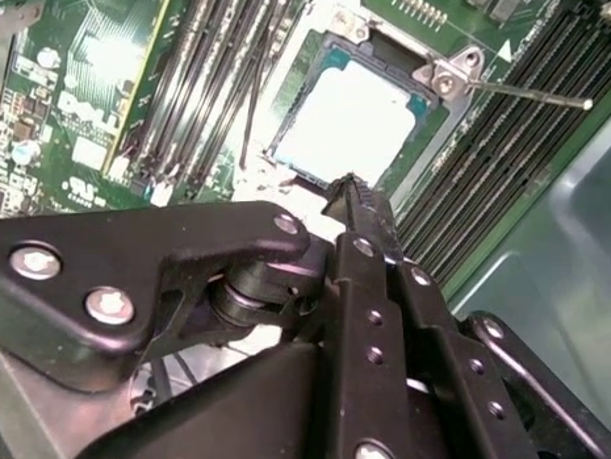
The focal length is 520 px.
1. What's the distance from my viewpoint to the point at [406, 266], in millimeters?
131
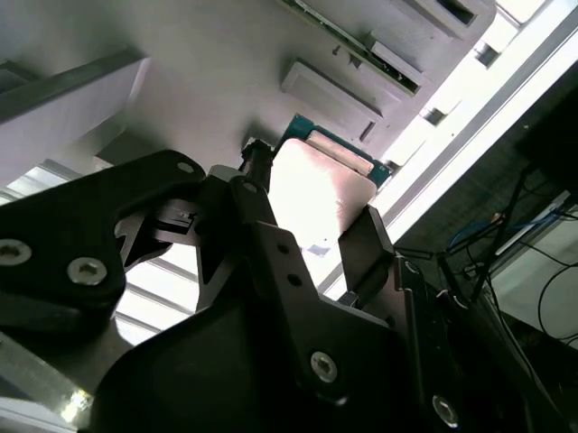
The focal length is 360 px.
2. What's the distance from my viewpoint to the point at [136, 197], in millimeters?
89
